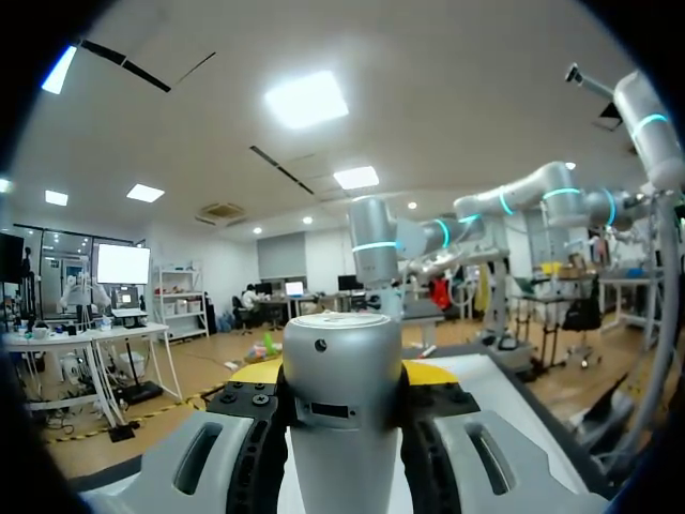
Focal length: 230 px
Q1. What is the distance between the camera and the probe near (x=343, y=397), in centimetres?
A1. 7.3 cm.

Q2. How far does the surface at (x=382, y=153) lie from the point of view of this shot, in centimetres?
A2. 272.3 cm.

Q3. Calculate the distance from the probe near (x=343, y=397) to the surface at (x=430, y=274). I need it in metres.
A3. 1.711 m.

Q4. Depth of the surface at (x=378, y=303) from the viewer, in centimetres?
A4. 46.8 cm.

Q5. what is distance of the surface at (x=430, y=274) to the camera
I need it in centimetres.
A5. 166.1 cm.

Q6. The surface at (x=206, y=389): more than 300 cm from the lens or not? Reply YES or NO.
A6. NO.

